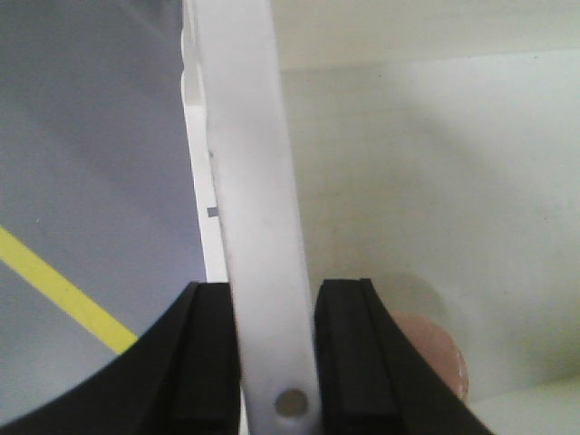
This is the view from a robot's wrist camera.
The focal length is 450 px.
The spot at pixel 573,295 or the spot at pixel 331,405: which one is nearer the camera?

The spot at pixel 331,405.

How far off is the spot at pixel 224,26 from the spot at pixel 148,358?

6.3 cm.

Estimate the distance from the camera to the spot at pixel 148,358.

8.0 cm.

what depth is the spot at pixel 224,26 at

8.5 cm.

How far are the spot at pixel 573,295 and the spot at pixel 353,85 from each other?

23.3 cm.

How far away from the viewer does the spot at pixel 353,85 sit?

34.1 cm.

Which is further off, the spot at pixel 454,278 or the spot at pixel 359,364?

The spot at pixel 454,278.

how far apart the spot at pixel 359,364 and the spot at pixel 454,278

28.1 cm.

